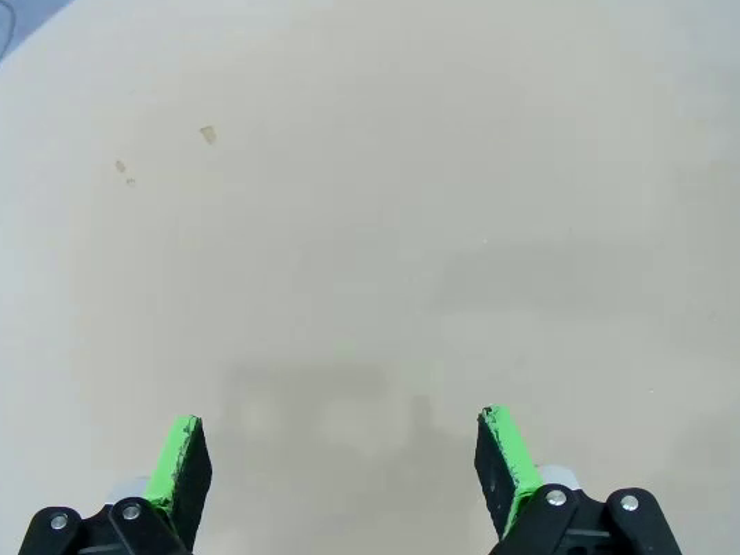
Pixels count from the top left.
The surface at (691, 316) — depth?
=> About 250 mm
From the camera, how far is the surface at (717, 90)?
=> About 274 mm
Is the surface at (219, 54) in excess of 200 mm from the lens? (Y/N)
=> Y
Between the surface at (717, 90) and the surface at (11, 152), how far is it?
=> About 510 mm
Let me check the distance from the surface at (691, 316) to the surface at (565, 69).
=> About 166 mm
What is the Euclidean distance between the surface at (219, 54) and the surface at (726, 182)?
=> About 344 mm
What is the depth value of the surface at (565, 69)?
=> About 278 mm
